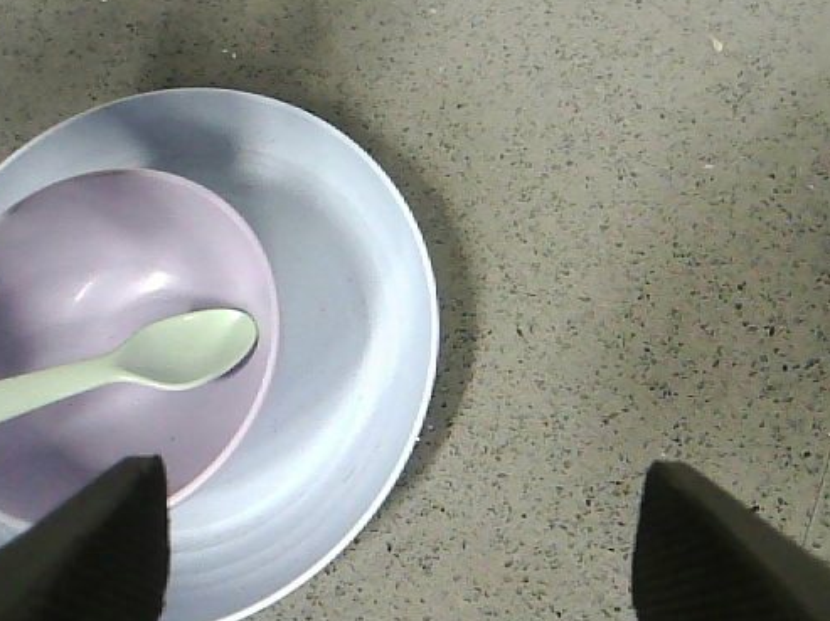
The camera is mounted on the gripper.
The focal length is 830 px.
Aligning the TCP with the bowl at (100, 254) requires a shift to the left.
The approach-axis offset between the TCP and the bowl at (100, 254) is 23.1 cm.
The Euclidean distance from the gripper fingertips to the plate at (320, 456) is 21.1 cm.
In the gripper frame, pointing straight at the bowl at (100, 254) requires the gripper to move down.
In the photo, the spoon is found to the left of the gripper.
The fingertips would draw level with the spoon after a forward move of 20.1 cm.
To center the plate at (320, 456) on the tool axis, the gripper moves 3.4 cm left and 10.1 cm down.
